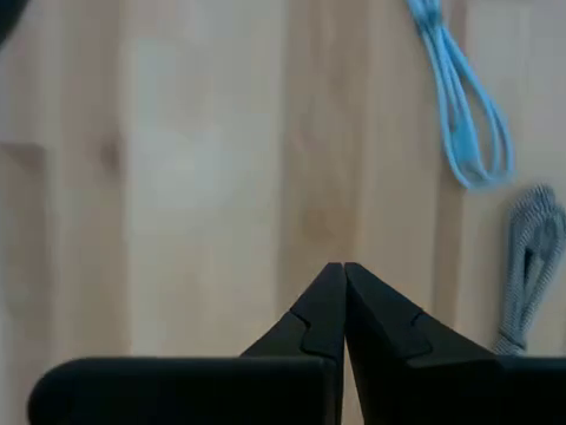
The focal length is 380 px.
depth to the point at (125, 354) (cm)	23.4
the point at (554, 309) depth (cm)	21.3
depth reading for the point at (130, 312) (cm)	23.1
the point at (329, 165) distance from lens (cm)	21.4
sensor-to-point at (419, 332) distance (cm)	6.4
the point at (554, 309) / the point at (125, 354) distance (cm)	25.7
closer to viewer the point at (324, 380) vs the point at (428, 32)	point at (324, 380)
